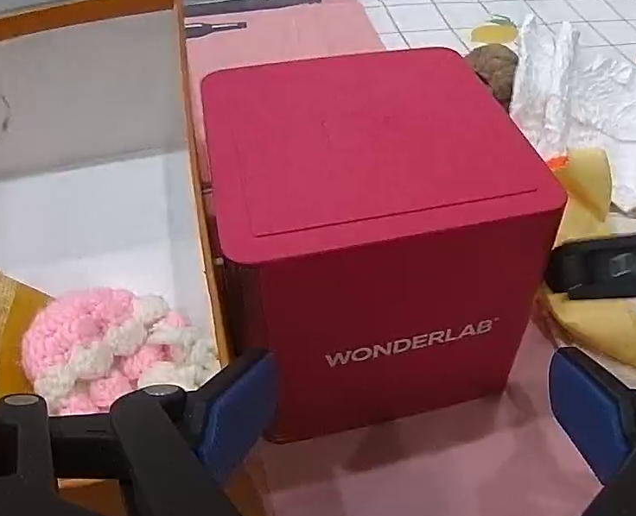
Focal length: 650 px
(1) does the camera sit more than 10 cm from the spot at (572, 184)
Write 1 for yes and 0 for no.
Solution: 1
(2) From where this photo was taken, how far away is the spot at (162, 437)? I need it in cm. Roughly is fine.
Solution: 9 cm, roughly.
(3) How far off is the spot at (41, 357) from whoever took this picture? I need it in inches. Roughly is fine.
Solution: The depth is 10 in.
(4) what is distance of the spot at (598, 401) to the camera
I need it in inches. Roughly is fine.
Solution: Depth: 4 in.
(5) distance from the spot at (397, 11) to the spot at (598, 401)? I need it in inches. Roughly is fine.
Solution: It's about 21 in.
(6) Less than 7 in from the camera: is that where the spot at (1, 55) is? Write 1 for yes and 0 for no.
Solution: 0
